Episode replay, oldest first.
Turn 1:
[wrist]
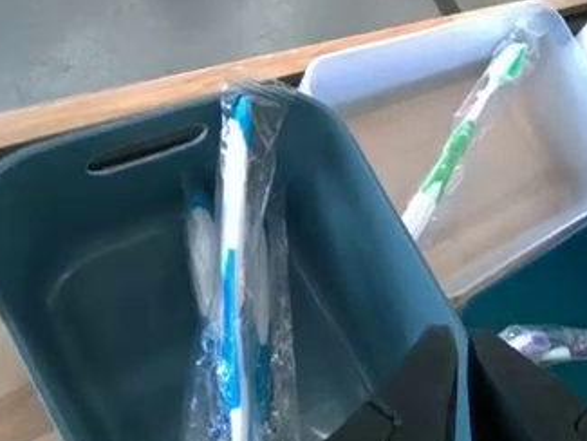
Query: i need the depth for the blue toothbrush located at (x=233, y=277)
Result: Its depth is about 226 millimetres.
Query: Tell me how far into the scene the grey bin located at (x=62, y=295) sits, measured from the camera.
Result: 267 millimetres from the camera.
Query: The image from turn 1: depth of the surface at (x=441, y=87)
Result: Roughly 353 millimetres from the viewpoint.
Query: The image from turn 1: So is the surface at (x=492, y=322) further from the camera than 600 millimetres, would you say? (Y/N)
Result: N
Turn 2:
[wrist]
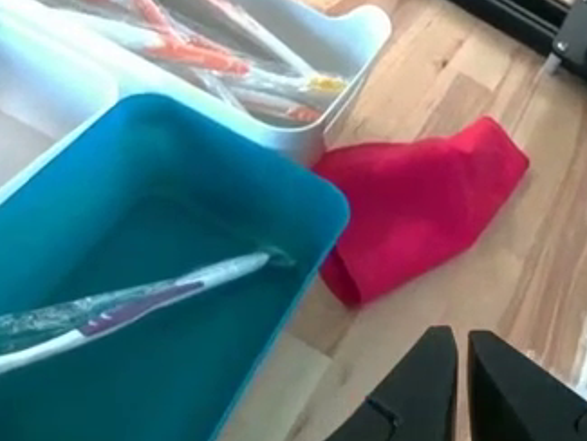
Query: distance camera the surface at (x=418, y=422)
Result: 67 millimetres from the camera.
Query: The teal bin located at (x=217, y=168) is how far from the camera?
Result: Roughly 335 millimetres.
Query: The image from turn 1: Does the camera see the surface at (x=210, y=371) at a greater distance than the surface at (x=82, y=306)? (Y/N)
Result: N
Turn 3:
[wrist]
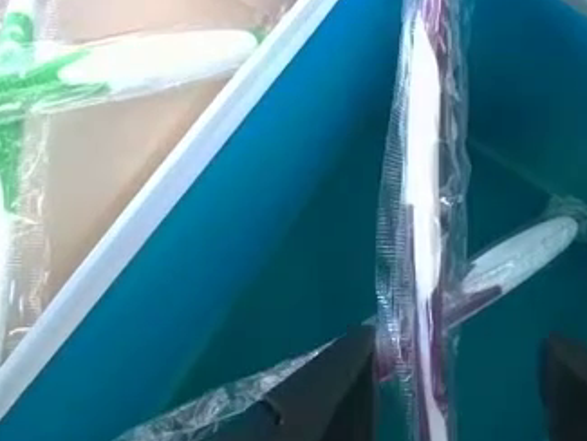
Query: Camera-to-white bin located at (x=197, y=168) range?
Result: Looks like 129 millimetres.
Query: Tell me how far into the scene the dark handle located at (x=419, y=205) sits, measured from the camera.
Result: 137 millimetres or so.
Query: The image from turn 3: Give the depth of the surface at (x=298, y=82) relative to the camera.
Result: Approximately 147 millimetres.
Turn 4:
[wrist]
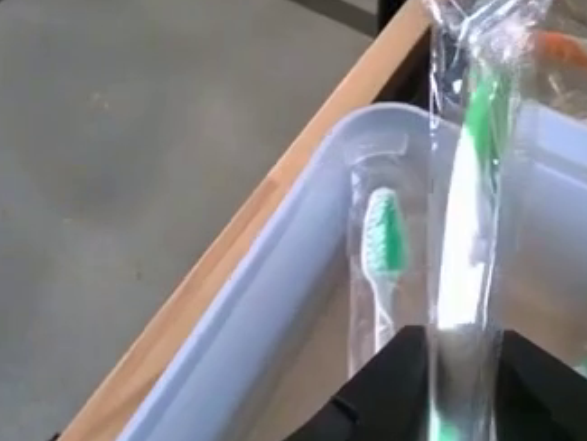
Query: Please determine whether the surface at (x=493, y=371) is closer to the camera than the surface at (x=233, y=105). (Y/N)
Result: Y
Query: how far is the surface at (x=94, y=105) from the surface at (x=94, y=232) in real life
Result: approx 328 millimetres
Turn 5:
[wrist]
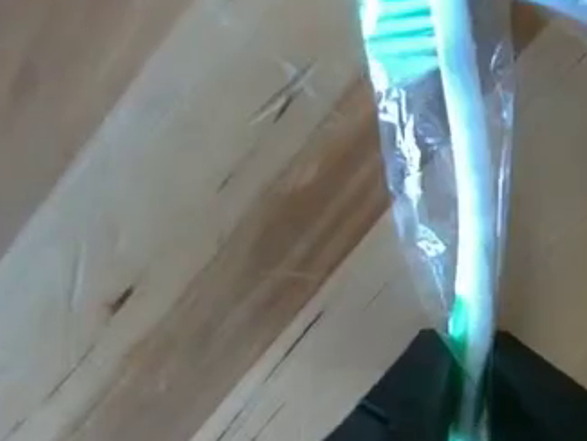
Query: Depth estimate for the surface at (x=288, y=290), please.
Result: Estimated at 103 millimetres.
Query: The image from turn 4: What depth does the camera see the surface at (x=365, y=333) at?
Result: 172 millimetres or so.
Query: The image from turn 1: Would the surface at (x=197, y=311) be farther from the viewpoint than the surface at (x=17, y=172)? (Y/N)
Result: Y
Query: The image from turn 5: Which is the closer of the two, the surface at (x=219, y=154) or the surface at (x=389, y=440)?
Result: I'd say the surface at (x=389, y=440).
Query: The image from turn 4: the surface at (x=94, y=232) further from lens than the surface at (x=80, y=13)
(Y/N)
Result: N
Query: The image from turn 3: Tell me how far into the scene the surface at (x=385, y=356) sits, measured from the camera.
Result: 135 millimetres or so.
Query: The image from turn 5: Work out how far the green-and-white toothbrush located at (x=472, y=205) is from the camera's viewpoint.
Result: 91 millimetres, roughly.
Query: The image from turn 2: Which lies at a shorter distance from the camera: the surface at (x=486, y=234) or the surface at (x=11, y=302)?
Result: The surface at (x=11, y=302) is closer.
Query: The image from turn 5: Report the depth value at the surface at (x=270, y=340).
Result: Somewhere near 105 millimetres.
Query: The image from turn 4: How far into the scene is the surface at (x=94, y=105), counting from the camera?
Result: Roughly 1429 millimetres.
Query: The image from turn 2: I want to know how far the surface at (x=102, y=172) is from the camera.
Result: It's roughly 321 millimetres from the lens.
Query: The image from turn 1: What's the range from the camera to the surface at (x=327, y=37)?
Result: It's 1500 millimetres away.
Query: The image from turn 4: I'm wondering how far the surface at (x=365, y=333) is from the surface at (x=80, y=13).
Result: Estimated: 1599 millimetres.
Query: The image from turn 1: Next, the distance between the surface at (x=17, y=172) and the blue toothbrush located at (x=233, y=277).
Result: Just about 77 millimetres.
